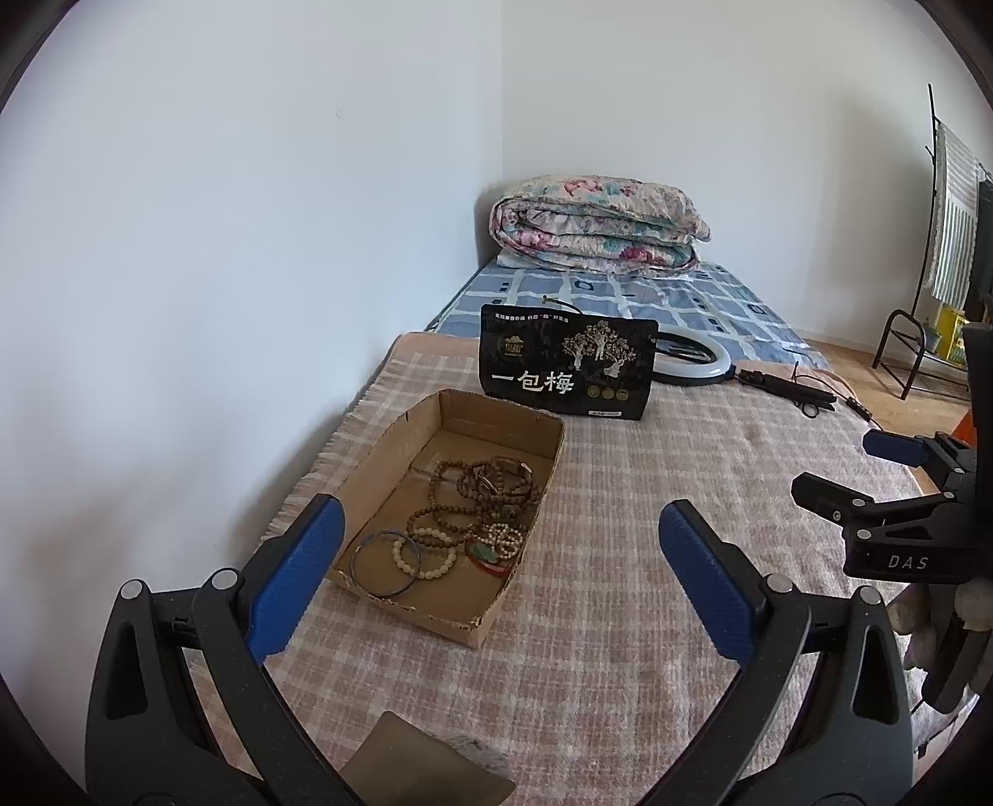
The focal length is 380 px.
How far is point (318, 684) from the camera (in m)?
0.221
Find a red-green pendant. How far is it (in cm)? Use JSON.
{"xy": [491, 552], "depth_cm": 33.9}
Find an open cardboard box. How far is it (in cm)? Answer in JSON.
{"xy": [398, 435], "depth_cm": 41.6}
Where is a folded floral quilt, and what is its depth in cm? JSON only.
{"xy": [594, 222], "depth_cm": 114.6}
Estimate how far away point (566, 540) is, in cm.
35.8
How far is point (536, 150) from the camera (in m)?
1.436
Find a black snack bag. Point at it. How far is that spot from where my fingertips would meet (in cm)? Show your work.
Where the fingertips would meet: at (496, 490), depth: about 13.1 cm
Black snack bag: at (563, 369), depth: about 51.3 cm
Ahead = object depth - fingertip depth = 51.3 - 13.1 = 38.2 cm
Right of the fingertips: about 9.0 cm
Down from the fingertips: about -6.3 cm
Total distance = sqrt(ahead^2 + right^2 + down^2) = sqrt(38.2^2 + 9.0^2 + (-6.3)^2) = 39.7 cm
